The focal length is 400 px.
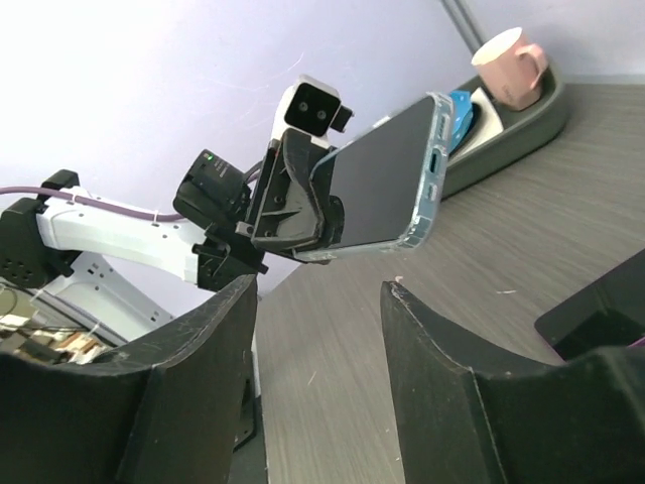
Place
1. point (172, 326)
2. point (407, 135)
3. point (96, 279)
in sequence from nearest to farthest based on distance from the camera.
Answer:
point (172, 326)
point (407, 135)
point (96, 279)

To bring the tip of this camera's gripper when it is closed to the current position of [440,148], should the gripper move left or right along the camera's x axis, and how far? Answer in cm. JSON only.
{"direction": "right", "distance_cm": 5.1}

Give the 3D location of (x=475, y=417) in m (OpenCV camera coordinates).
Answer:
(0.023, 0.027, 0.060)

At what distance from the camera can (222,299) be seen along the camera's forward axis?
0.387ft

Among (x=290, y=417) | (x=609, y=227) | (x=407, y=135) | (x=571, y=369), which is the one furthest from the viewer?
(x=290, y=417)

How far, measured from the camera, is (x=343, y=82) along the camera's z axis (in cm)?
79.7

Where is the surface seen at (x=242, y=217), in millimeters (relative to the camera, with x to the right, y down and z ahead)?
(-80, -24, 389)

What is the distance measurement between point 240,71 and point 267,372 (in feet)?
1.823

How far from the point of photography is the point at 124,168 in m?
0.775

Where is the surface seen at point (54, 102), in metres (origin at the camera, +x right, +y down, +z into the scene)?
(-0.487, -0.252, 0.706)

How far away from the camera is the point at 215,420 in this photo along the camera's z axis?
0.099m

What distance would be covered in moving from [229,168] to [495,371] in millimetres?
355

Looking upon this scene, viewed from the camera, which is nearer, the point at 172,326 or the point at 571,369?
the point at 571,369

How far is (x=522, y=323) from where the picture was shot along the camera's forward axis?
40.2 cm

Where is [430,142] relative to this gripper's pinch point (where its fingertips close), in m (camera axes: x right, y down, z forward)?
(0.047, -0.059, 0.013)

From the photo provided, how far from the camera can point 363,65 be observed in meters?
0.792

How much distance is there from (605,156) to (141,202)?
31.13 inches

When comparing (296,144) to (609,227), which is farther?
(609,227)

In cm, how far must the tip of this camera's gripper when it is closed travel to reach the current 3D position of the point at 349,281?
53.0

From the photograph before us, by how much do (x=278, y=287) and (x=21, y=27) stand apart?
642 millimetres

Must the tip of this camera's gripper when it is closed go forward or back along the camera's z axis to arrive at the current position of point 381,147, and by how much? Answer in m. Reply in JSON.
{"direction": "forward", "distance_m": 0.052}

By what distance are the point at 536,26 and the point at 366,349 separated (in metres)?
0.603

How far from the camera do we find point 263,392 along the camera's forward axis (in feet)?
2.054

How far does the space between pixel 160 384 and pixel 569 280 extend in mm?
434

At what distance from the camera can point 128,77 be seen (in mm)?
714

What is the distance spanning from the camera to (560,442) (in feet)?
0.145

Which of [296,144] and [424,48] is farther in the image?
[424,48]
